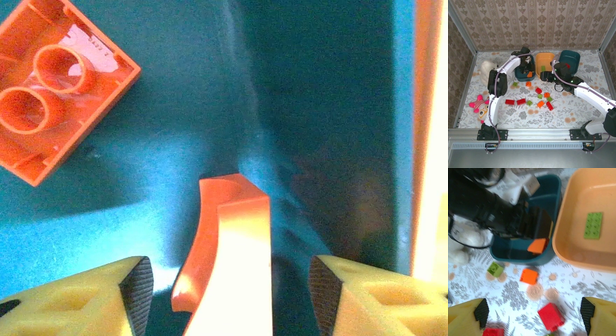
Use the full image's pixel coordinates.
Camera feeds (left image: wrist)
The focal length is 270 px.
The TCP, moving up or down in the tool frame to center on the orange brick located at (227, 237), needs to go 13 millimeters up.
